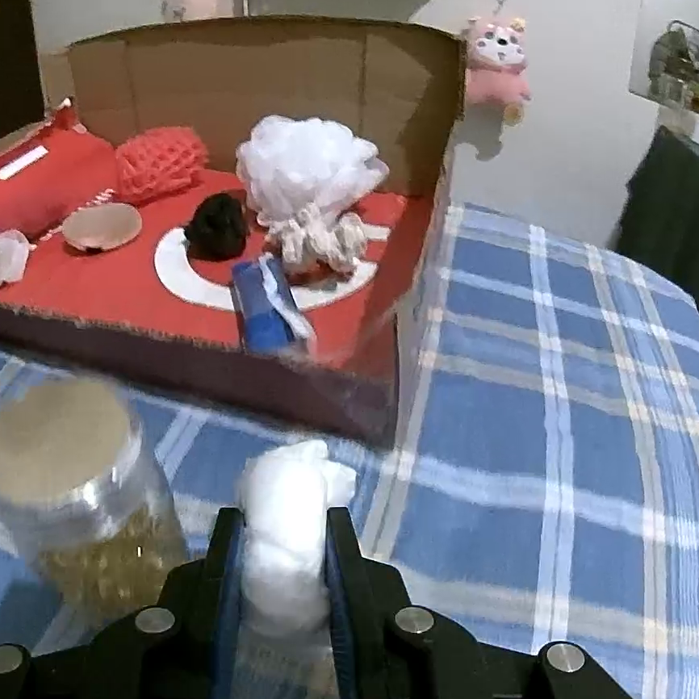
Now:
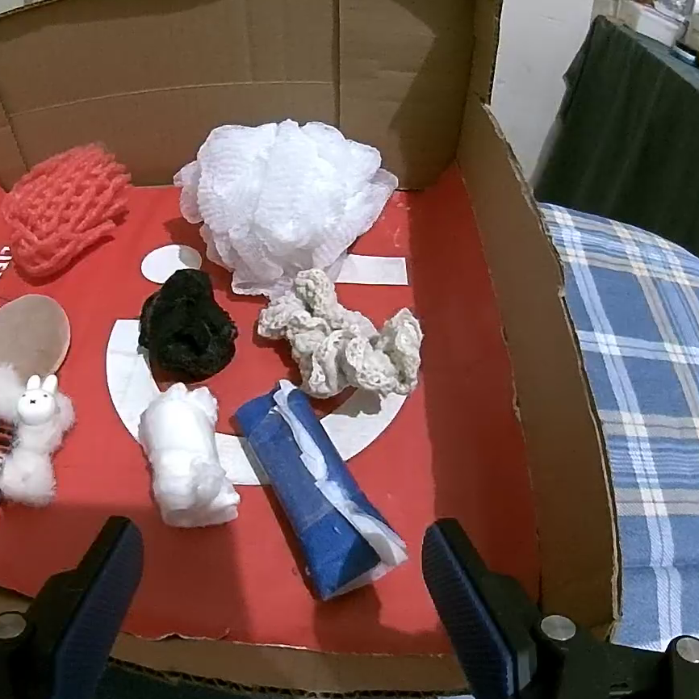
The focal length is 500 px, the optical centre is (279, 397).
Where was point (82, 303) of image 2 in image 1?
[155, 217]
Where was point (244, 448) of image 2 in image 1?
[232, 293]
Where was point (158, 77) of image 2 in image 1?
[241, 89]
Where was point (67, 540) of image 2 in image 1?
hidden
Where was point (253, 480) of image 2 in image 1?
[230, 308]
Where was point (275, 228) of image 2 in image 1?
[289, 174]
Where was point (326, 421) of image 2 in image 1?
[294, 287]
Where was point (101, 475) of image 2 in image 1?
[131, 292]
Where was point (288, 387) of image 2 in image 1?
[269, 256]
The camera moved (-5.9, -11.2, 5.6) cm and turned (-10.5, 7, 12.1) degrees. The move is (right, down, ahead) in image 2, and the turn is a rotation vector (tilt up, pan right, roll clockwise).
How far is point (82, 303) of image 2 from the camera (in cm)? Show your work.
Match in image 1: (155, 217)
Lens distortion: too large to triangulate
Depth by eye ≈ 23.5 cm
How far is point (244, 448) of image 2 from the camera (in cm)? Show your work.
Match in image 1: (232, 293)
Lens distortion: small
With the camera's turn undone = (232, 293) rotated by (10.5, -7, -12.1) degrees = (132, 210)
Shift in y = 210 − 448 = -238 px
Pixels from centre = 210 − 397 = -187 px
Depth = (focal length × move down − pixels from centre × move ahead) ÷ shift = (500 × (-11.2) − (-187) × 5.6) ÷ (-238) = (-5600 − (-1047.2)) ÷ (-238) = -4552.8 ÷ (-238) = 19.1 cm
